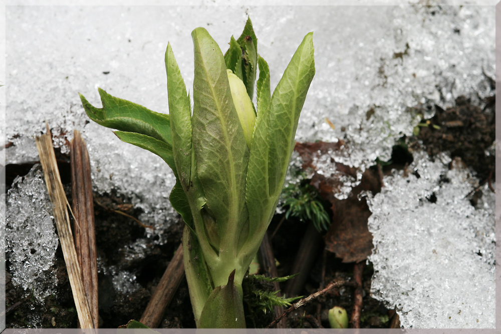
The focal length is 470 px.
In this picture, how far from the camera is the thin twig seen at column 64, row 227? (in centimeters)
Around 17.3 cm

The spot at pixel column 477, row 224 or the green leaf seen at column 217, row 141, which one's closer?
The green leaf seen at column 217, row 141

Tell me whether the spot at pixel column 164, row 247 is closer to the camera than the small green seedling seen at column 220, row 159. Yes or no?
No

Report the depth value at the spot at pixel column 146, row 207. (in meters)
Around 0.201 m

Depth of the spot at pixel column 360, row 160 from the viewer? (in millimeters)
Around 214 mm

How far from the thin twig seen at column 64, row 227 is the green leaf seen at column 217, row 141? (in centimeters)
Around 7.2 cm

